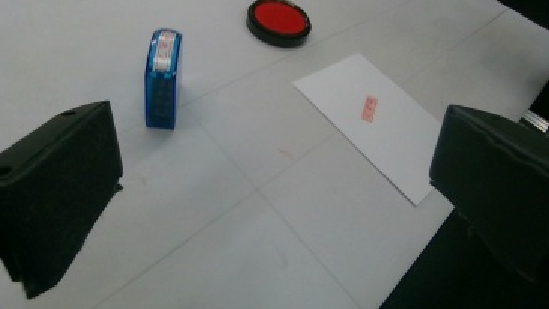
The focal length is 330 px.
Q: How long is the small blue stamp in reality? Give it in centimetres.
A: 6.9
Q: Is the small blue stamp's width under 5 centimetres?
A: Yes
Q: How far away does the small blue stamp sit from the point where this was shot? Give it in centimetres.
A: 20.4
